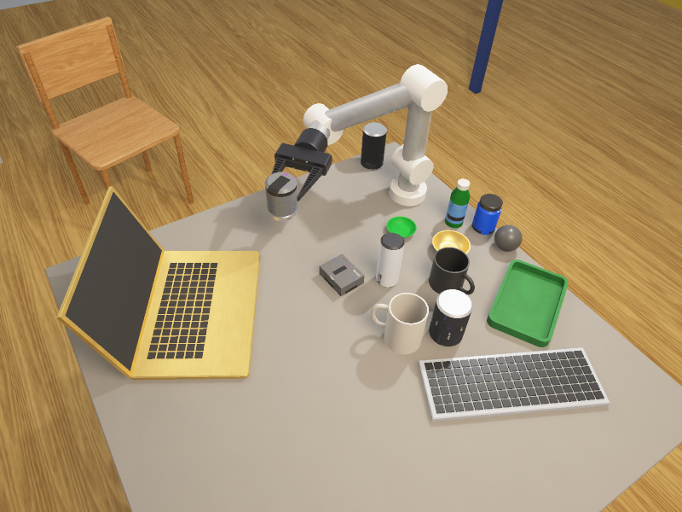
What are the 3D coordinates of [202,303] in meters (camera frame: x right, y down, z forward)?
(-0.307, 0.105, 1.196)

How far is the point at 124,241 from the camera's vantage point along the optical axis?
115.1 centimetres

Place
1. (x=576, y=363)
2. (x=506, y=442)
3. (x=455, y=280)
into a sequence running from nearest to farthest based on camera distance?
(x=506, y=442) < (x=576, y=363) < (x=455, y=280)

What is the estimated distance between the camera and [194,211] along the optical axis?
281.0 centimetres

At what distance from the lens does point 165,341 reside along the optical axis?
1124 millimetres

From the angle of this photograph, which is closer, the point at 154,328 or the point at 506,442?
the point at 506,442

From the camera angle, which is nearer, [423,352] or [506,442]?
[506,442]

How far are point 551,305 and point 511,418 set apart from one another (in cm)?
31.8

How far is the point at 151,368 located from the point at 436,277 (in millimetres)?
640

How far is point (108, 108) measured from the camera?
2.611 m

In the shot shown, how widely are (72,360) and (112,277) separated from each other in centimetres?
132.3

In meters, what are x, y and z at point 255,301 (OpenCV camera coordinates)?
(-0.192, 0.102, 1.207)

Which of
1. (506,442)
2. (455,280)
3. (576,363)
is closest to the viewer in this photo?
(506,442)

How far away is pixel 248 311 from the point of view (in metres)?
1.185

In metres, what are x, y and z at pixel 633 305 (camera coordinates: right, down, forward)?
(1.344, 0.229, 2.476)

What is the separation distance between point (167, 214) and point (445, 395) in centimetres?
210.6

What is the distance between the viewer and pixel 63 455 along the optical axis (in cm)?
191.8

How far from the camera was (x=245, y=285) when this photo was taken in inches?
48.66

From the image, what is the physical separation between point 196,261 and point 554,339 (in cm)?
83.3

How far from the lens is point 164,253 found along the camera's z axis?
1296 millimetres

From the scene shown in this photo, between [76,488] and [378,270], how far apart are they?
1.387 meters

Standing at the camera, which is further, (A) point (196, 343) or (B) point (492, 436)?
(A) point (196, 343)

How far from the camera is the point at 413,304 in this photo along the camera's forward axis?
1131 mm
